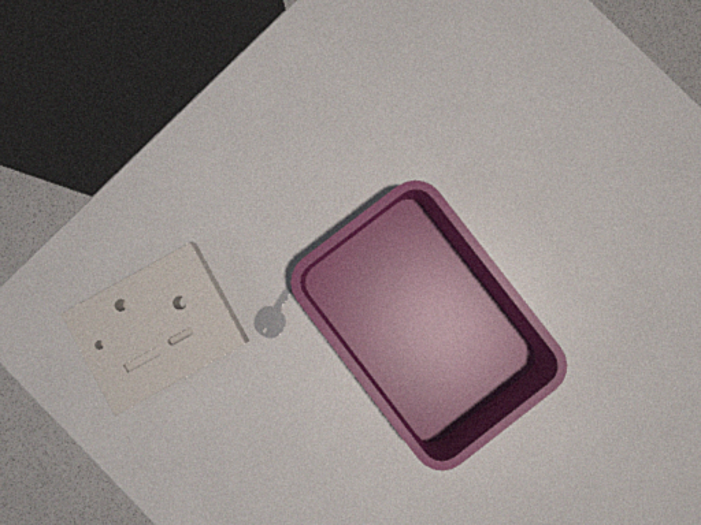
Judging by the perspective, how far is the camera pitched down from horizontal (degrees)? 87
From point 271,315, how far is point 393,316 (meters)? 0.101
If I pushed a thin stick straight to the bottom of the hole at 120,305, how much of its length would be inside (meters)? 0.017
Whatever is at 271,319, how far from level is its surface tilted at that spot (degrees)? 0
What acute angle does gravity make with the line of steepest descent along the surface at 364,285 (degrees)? 90
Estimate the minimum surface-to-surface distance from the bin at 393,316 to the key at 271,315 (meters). 0.007
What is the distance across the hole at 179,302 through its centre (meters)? 0.011
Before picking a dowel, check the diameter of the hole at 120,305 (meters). 0.010
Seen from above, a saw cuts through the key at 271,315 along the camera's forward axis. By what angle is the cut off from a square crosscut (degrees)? 60
